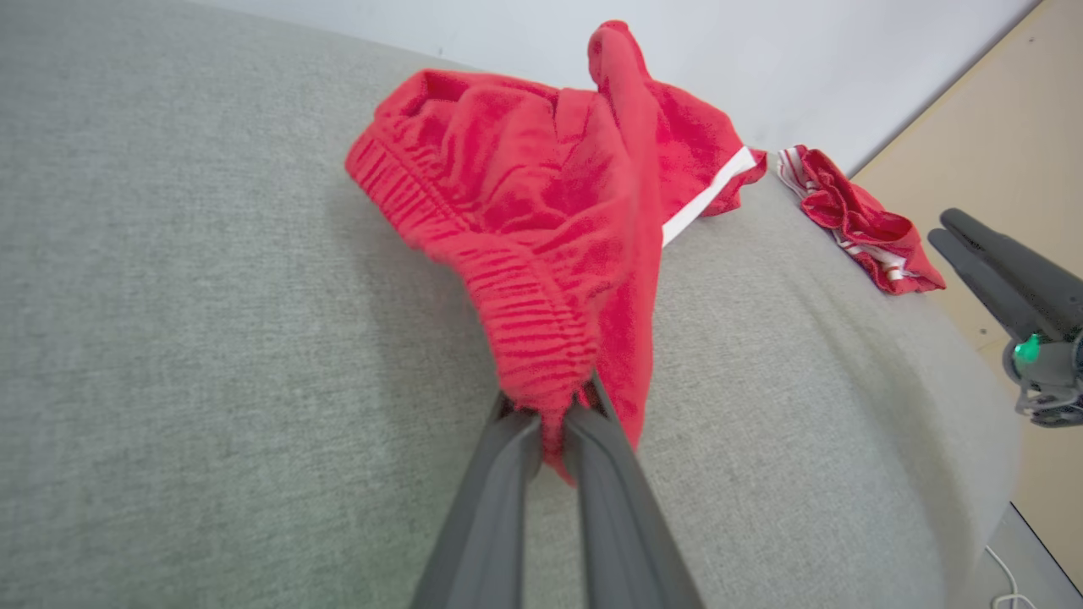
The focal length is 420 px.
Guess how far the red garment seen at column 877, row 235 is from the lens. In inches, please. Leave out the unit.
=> 14.7
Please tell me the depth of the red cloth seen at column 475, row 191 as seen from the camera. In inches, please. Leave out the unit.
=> 5.1
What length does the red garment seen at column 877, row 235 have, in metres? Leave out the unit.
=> 0.209
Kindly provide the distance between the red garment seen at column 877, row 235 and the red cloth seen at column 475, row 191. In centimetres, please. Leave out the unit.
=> 41.4
